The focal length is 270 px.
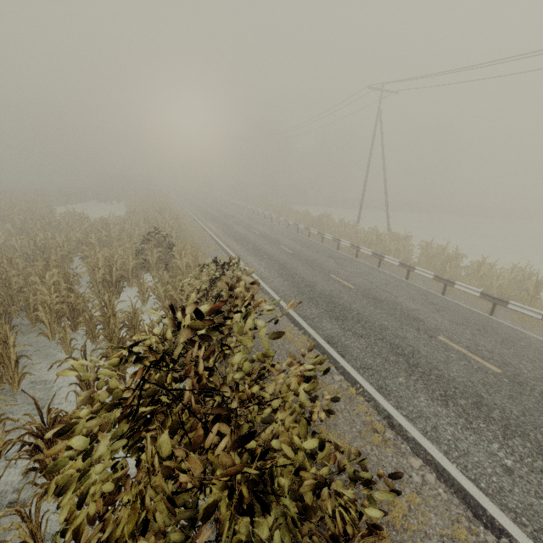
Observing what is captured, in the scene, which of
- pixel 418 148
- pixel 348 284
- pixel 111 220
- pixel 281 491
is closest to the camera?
pixel 281 491

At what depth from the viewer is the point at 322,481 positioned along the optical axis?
2.16 metres

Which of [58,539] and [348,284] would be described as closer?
[58,539]

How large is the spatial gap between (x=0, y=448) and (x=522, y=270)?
19.1 metres

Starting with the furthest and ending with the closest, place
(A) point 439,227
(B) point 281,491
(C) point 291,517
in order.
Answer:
(A) point 439,227, (B) point 281,491, (C) point 291,517

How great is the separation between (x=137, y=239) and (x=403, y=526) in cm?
1543

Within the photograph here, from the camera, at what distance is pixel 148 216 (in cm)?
2002

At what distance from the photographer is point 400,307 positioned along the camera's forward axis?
10.5 metres

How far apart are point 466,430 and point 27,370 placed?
1044cm

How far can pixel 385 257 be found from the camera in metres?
15.1

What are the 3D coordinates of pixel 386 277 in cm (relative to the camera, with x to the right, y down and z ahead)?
(594, 29, 1403)

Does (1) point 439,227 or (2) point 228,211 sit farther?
(1) point 439,227

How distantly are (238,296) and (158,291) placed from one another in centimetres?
679

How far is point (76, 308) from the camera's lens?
846 centimetres

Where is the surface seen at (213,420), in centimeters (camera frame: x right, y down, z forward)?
(-49, 126, 230)

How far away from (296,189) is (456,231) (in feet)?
102

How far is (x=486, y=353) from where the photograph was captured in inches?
312

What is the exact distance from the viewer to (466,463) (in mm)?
4852

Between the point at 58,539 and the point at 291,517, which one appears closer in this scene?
the point at 291,517

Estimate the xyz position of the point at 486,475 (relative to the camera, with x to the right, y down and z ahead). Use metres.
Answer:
(3.69, 3.51, 4.66)
